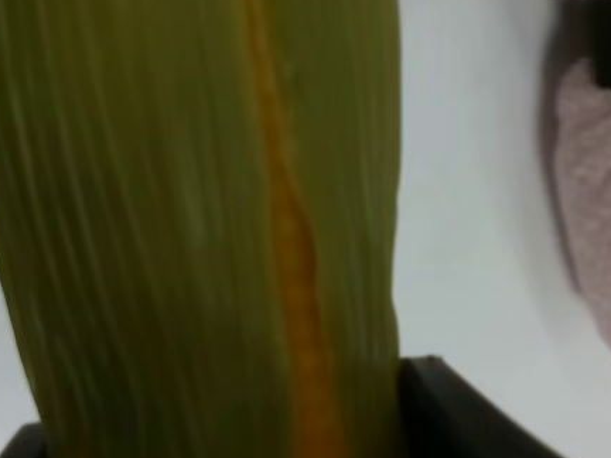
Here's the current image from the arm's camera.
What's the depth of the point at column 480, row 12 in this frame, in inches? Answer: 9.3
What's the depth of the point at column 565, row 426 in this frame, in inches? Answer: 10.6
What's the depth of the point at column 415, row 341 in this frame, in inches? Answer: 9.9
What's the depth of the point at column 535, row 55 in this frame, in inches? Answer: 9.5
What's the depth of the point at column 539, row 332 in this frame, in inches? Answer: 10.2
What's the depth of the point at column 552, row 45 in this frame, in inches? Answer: 9.6
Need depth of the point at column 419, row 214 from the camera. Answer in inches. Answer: 9.6
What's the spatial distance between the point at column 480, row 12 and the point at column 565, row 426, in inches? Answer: 5.1
